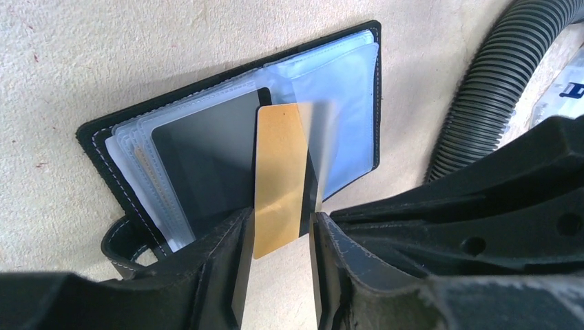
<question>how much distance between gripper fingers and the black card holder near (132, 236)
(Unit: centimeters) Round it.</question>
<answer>7</answer>
